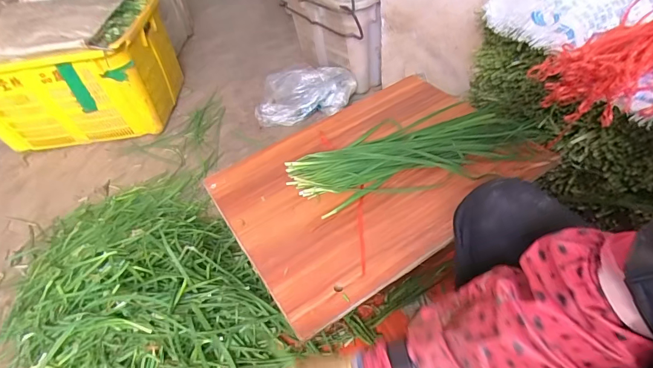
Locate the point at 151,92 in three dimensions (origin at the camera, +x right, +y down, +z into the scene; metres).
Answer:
(-0.649, -0.340, 1.396)

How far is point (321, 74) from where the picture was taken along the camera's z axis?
1.352m

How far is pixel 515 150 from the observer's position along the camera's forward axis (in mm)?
704

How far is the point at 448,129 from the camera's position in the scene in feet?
2.400

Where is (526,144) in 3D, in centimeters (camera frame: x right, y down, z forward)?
(37.6, -7.3, 70.6)

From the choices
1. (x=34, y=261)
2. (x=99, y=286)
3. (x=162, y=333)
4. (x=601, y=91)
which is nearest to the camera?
(x=601, y=91)

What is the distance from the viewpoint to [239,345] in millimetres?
780

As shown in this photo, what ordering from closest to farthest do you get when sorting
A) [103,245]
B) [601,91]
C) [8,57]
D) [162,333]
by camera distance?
[601,91] < [162,333] < [103,245] < [8,57]

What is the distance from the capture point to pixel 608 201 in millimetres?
761

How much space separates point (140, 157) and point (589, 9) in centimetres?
142.6

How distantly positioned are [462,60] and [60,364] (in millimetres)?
1166

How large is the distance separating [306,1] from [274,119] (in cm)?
45.7

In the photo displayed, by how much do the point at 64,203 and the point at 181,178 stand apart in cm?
42.8

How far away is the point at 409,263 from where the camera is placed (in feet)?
1.871

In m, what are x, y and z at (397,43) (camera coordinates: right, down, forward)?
(0.232, -0.460, 1.231)

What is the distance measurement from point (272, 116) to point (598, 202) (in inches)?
40.54

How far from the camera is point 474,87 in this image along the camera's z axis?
94.3 centimetres

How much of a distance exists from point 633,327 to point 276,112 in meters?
1.265

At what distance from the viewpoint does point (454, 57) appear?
105.3 cm

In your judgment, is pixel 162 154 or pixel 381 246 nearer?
pixel 381 246

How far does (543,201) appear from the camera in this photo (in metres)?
0.434

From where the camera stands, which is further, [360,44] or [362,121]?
[360,44]

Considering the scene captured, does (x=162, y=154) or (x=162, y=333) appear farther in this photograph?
(x=162, y=154)
